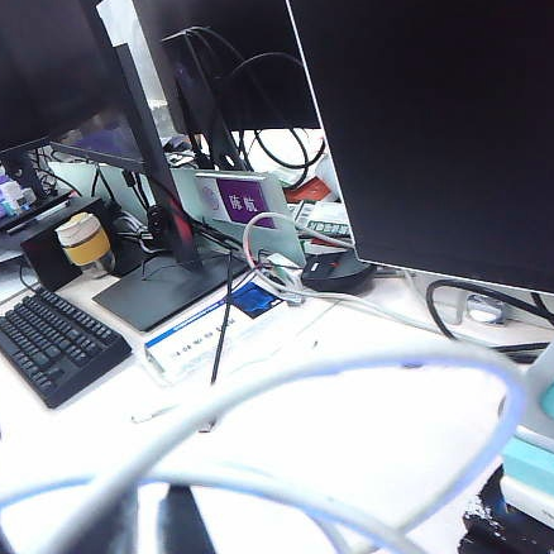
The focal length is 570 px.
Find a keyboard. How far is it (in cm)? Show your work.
Position in the image: (60, 348)
Endpoints: (21, 373), (89, 315)
Apparent size = √((89 − 21)² + (373 − 315)²) = 89 px
Actual size ≈ 13.0 cm
Depth = focal length × actual size / apparent size = 570 × 13.0 / 89 = 83.3 cm
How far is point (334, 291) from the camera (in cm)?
76.6
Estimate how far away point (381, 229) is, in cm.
43.5
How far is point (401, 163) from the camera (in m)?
0.388
